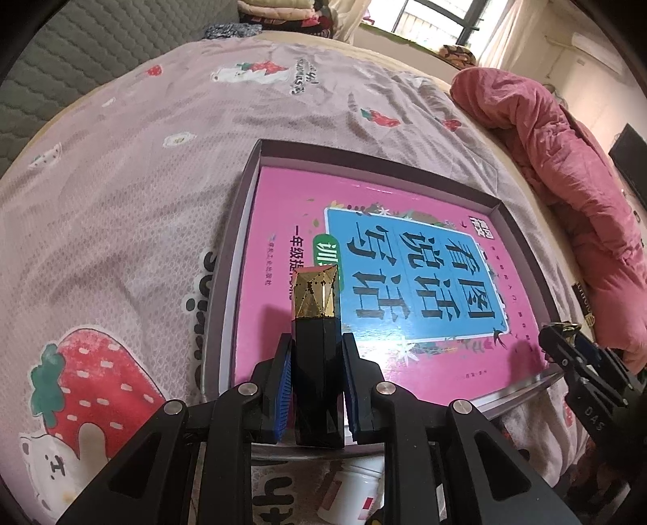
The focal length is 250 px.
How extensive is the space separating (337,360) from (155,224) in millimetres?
156

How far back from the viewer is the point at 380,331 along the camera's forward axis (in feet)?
0.502

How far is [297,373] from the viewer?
0.099m

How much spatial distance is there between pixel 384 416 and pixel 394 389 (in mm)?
10

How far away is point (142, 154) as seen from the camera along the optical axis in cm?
18.4

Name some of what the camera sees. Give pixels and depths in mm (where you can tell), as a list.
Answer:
- lipstick (316, 323): 105 mm
- shallow grey tray (227, 259): 132 mm
- white jar (355, 493)
- pale bedsheet (121, 202): 150 mm
- rumpled pink quilt (565, 182)

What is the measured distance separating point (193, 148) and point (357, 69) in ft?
1.765

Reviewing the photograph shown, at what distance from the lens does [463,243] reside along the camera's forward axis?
0.225 metres

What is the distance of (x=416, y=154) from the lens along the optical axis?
1.023 feet

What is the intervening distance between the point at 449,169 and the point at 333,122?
0.191 m

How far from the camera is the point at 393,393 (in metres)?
0.072

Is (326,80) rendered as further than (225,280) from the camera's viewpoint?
Yes

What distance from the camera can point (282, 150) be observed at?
0.670 ft

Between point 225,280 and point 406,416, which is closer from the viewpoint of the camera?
point 406,416

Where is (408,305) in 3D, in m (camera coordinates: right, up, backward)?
(0.063, -0.021, -0.168)

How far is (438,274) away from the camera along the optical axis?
0.626 ft

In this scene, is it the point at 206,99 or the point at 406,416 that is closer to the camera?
the point at 406,416

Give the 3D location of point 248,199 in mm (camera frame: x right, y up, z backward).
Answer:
(-53, 58, -176)
